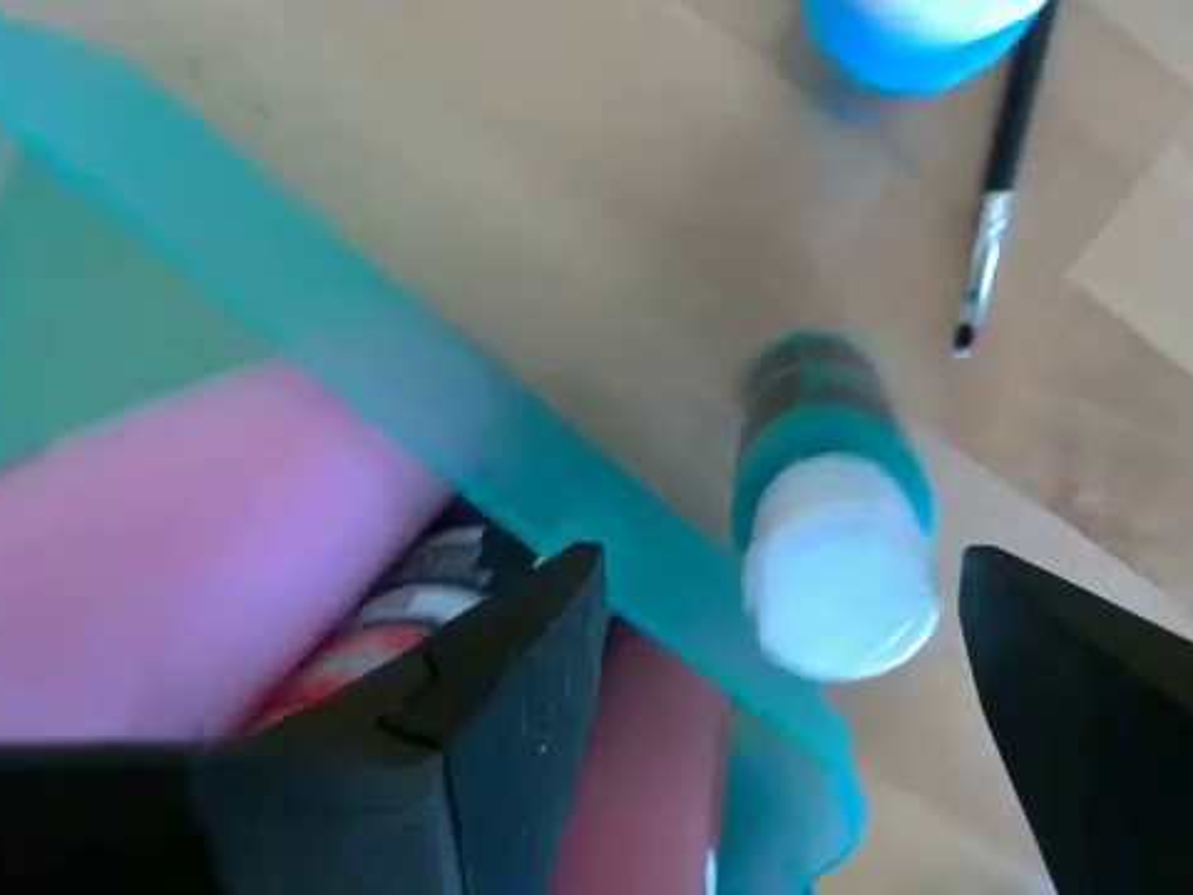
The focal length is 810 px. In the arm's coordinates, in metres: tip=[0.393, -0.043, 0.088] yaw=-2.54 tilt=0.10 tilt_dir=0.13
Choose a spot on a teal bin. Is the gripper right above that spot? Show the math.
Teal bin: at (132, 269)
Spot straight below the gripper: (795, 579)
Error right in the image ≈ -0.167 m
Error up in the image ≈ 0.029 m
Image right, in the arm's axes = (cos(yaw), sin(yaw)) = (cos(-2.54), sin(-2.54)) = (-0.824, -0.566)
Image up, in the arm's axes = (-sin(yaw), cos(yaw)) = (0.566, -0.824)
Move = error right × image right + error up × image up = -0.167 × (-0.824, -0.566) + 0.029 × (0.566, -0.824) = (0.154, 0.071) m
New position = tip + move = (0.393, -0.043) + (0.154, 0.071) = (0.547, 0.028) m
Distance to move = √(0.154² + 0.071²) = 0.170 m
Lined up (within 0.02 m)? 0.170 ≥ 0.02, so no
